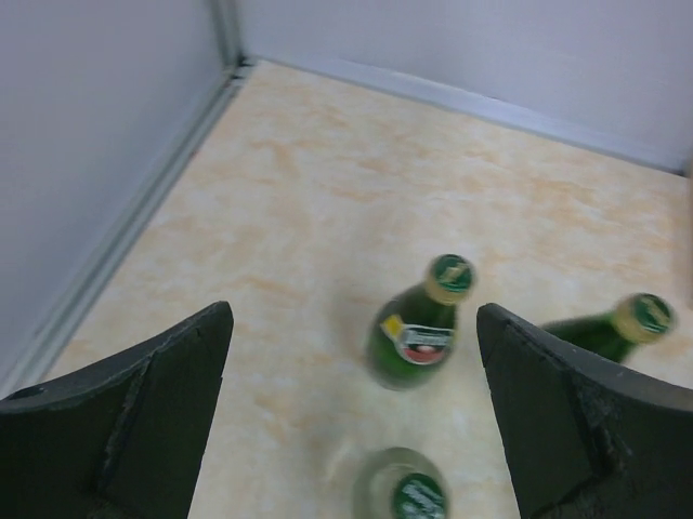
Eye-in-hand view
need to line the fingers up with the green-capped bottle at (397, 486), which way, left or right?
right
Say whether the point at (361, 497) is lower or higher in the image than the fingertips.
Lower
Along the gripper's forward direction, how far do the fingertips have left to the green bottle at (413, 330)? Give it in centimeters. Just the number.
6.5
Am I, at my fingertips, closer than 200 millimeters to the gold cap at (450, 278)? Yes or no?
Yes
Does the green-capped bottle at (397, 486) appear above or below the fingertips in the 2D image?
Below
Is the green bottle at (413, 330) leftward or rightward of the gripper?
right
